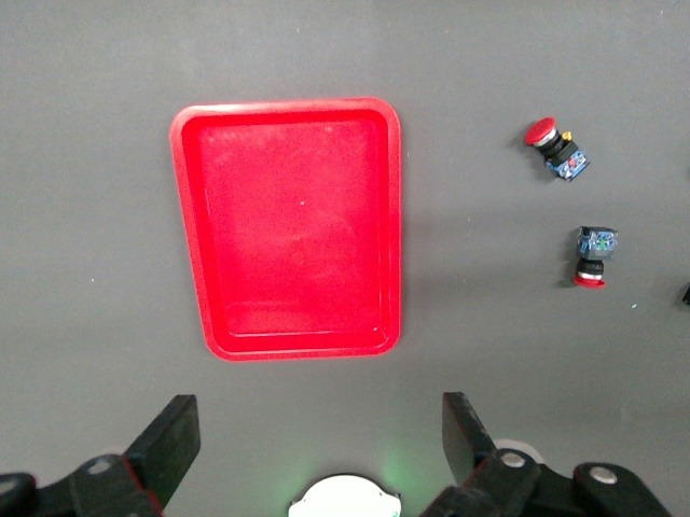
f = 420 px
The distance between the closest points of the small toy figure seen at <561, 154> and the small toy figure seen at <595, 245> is 0.073 meters.
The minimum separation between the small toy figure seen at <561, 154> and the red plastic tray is 0.150 meters.
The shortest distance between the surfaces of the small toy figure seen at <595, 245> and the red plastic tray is 0.230 meters.
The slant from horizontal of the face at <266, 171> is 1°.
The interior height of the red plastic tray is 0.023 meters.
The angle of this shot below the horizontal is 72°.
